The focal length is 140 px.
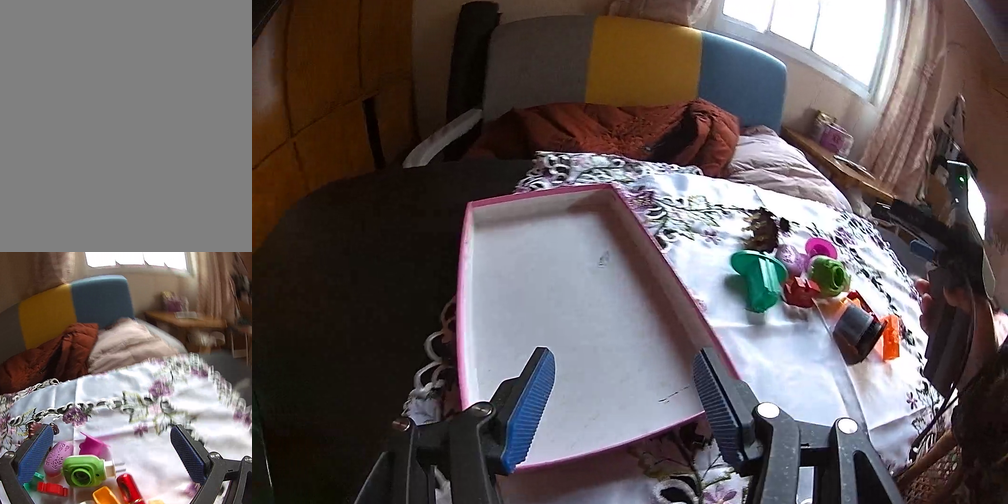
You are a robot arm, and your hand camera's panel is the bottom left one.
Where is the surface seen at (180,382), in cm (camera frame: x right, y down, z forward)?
(14.6, 1.2, 35.7)

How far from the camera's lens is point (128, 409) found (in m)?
0.302

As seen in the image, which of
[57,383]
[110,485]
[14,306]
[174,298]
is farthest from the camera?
[174,298]

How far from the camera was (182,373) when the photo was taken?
391 millimetres

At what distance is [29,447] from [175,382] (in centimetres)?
35.4

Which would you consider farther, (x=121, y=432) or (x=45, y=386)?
(x=45, y=386)

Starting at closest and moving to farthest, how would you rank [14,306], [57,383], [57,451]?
[57,451]
[57,383]
[14,306]

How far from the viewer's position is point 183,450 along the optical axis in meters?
0.088

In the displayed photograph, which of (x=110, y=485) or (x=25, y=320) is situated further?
(x=25, y=320)

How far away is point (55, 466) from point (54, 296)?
90.6 cm

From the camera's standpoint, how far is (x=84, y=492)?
6.14 inches

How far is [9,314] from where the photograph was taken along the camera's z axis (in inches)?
24.93

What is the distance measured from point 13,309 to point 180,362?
40.60 inches

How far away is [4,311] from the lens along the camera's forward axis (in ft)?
2.011

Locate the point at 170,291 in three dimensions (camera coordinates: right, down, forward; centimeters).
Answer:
(44.9, -83.4, 112.9)

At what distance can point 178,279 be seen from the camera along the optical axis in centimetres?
108.0

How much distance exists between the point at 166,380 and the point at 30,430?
13.42 inches

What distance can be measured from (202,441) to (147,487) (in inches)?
5.07

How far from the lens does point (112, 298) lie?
2.615 ft

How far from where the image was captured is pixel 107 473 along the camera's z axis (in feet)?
0.537

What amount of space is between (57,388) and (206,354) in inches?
20.97

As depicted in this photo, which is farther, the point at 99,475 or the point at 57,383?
the point at 57,383

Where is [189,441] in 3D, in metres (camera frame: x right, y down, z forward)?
(0.045, 0.043, 0.083)
